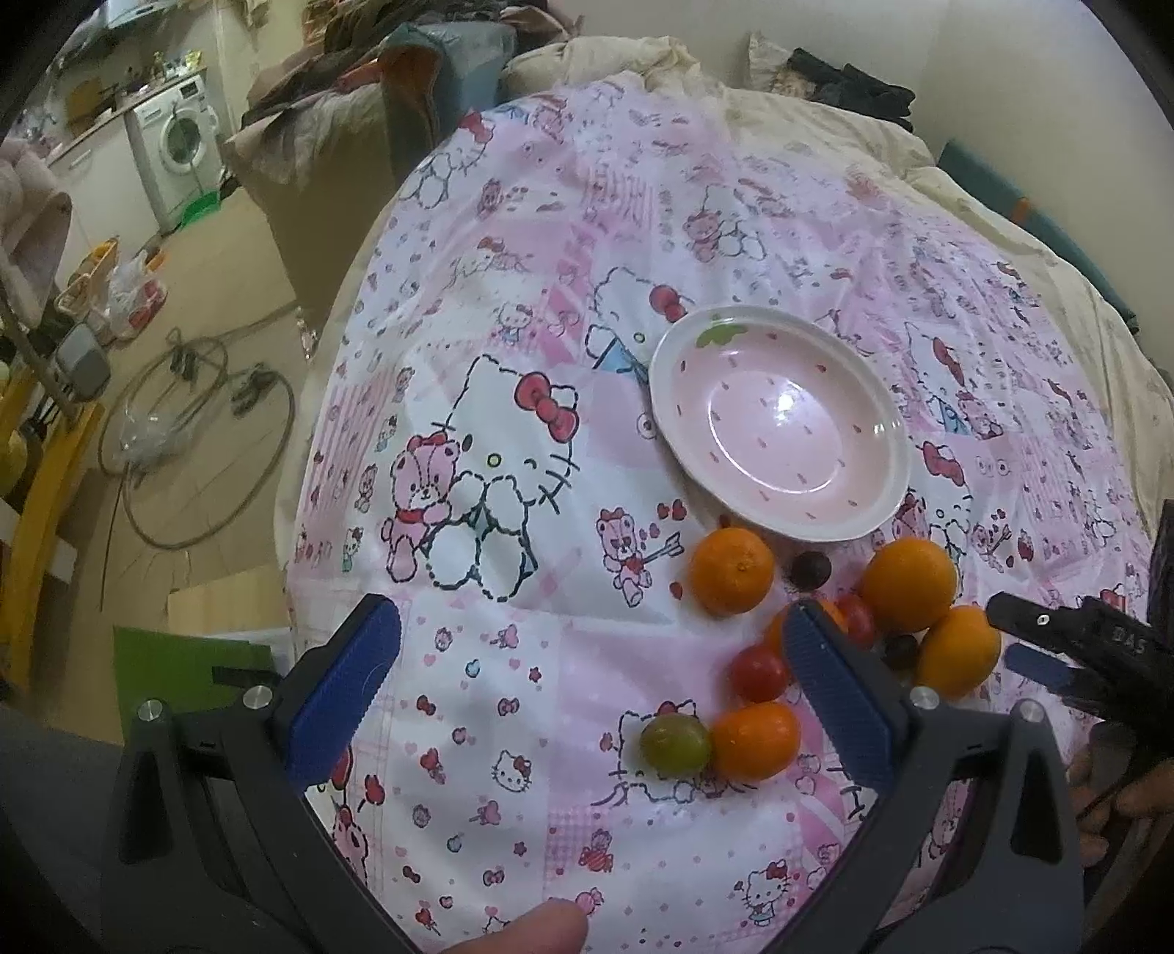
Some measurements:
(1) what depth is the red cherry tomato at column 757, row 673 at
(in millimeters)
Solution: ~190 mm
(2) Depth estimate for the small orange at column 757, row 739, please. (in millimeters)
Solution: ~159 mm
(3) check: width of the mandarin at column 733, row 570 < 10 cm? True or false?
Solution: True
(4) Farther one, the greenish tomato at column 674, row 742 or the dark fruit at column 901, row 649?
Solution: The dark fruit
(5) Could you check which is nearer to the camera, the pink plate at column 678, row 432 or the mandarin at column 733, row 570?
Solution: The mandarin
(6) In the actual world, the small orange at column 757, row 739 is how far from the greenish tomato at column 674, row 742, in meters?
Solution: ~0.036 m
